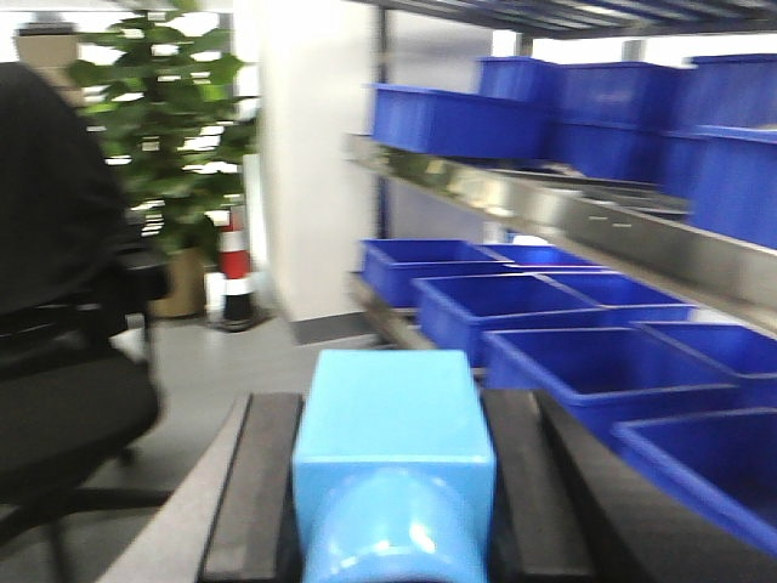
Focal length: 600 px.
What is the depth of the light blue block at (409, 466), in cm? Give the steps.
Physical span ≈ 2.9 cm
Opposite edges: (293, 466), (497, 466)
Span in the image = 497 - 293 = 204 px
Depth = focal length · physical span / span in the image = 600 · 2.9 / 204 = 8.5 cm
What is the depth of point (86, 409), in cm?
137.7
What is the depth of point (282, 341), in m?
3.001
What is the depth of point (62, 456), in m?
1.285
